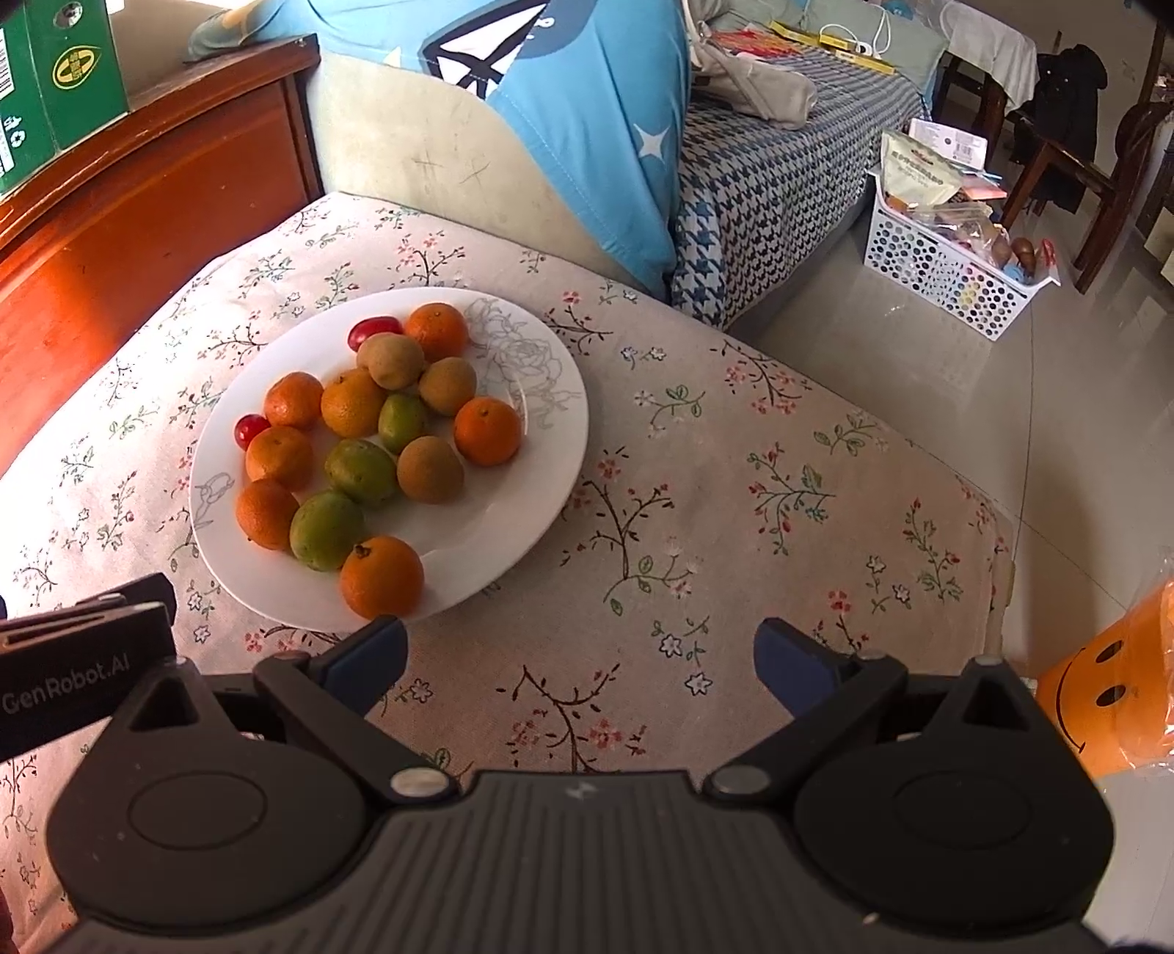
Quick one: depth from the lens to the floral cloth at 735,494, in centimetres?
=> Its depth is about 24.3 centimetres.
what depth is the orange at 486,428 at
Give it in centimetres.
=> Maybe 22.5 centimetres.
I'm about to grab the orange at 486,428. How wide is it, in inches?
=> It's about 1.2 inches across.
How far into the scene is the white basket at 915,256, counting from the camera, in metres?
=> The camera is 0.864 metres from the white basket at 915,256.
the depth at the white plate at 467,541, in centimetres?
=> Maybe 21.8 centimetres.
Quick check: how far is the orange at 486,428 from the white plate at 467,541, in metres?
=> roughly 0.048 metres
